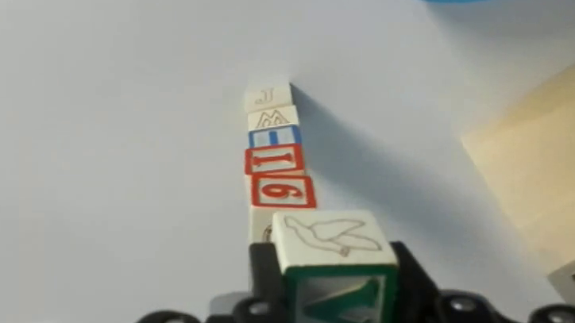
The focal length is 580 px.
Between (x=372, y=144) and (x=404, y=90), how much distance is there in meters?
0.045

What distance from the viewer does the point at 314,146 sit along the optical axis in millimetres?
421

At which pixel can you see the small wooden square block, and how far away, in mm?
(333, 309), 150 mm

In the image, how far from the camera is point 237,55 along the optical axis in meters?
0.379

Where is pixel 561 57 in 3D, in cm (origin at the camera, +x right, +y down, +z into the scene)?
(17.3, -6.5, 39.9)

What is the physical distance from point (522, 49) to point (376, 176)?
124 millimetres

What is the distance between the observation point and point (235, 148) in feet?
1.365

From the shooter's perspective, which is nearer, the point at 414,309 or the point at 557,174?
the point at 414,309

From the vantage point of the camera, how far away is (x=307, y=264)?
144mm

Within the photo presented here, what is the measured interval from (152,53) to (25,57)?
0.083 m

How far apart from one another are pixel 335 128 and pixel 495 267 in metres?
0.194

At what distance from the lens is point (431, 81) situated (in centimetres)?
40.1

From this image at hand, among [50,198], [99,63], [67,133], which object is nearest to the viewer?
[99,63]

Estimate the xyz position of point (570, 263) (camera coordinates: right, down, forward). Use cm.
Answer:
(14.0, 5.1, 30.3)

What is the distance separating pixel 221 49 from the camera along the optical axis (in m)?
0.376

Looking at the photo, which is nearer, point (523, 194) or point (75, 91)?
point (523, 194)

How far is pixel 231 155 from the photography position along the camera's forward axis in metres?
0.418

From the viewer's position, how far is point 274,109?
0.364 meters
